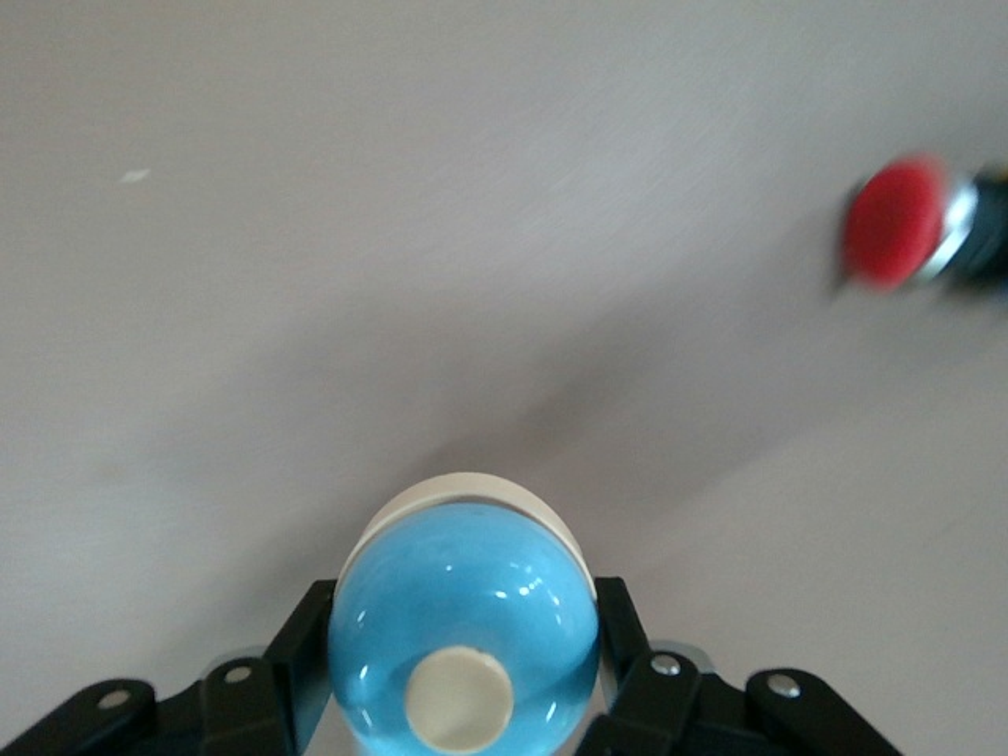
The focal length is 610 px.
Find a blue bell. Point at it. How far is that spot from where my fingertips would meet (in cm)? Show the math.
Where the fingertips would meet: at (467, 602), depth ≈ 16.4 cm
Blue bell: at (465, 646), depth ≈ 11.5 cm
Forward = object depth - fingertip depth = 11.5 - 16.4 = -4.9 cm
Right of the fingertips ≈ 0.3 cm
Down from the fingertips ≈ -0.9 cm
Total distance = √(forward² + right² + down²) = √((-4.9)² + 0.3² + (-0.9)²) = 5.0 cm
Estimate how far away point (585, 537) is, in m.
0.225
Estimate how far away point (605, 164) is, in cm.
20.5
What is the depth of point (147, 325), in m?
0.217
